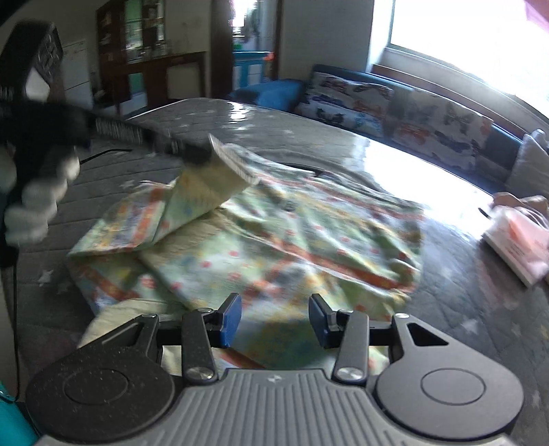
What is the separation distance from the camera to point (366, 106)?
1510mm

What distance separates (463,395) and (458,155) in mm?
1789

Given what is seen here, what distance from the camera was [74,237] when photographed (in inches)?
10.06

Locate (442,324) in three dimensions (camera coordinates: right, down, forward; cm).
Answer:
(16.4, 8.5, 19.9)

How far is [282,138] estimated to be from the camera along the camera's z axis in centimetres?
47.9

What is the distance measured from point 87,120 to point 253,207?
0.741 feet

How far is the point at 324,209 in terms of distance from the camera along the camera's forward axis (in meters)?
0.320

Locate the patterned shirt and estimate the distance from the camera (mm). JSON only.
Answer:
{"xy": [275, 233], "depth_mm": 277}

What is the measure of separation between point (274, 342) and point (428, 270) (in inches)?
7.50

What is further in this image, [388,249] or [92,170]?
[92,170]

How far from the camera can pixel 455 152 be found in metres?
1.285

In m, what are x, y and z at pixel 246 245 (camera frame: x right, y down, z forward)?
(-0.028, 0.009, 0.261)

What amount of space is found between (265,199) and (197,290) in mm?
160

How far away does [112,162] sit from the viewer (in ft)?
1.314

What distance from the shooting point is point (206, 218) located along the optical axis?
11.02 inches

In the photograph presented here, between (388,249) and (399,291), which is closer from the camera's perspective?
(399,291)

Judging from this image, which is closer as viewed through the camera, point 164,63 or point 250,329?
point 250,329

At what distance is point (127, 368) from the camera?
51 mm

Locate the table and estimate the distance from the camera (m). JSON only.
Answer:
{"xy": [480, 309], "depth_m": 0.209}
